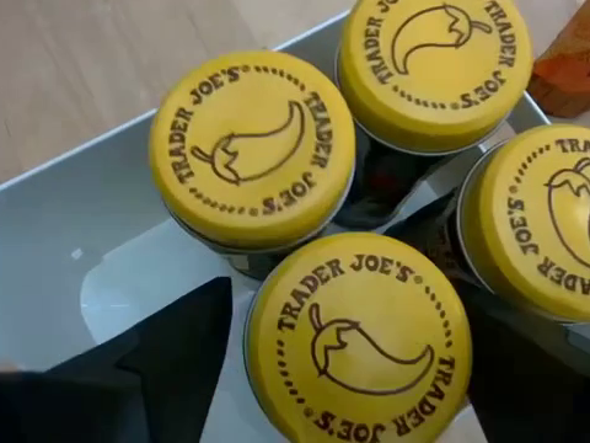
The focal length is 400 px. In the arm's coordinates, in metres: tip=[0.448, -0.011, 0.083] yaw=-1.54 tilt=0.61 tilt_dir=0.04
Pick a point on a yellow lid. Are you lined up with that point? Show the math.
Yellow lid: at (252, 134)
Going straight down, the gripper lands at: (338, 292)
Gap right in the picture ~ -0.021 m
Gap up in the picture ~ 0.033 m
Picture right, in the arm's axes = (cos(yaw), sin(yaw)) = (cos(-1.54), sin(-1.54)) = (0.031, -1.000)
Picture up, in the arm's axes = (-sin(yaw), cos(yaw)) = (1.000, 0.031)
Move = gap right * picture right + gap up * picture up = -0.021 * (0.031, -1.000) + 0.033 * (1.000, 0.031) = (0.032, 0.022) m
Goal = tip + move = (0.448, -0.011) + (0.032, 0.022) = (0.480, 0.011) m
Length of the move = sqrt(0.032**2 + 0.022**2) = 0.039 m
Lined up (within 0.02 m)? 0.039 >= 0.02, so no
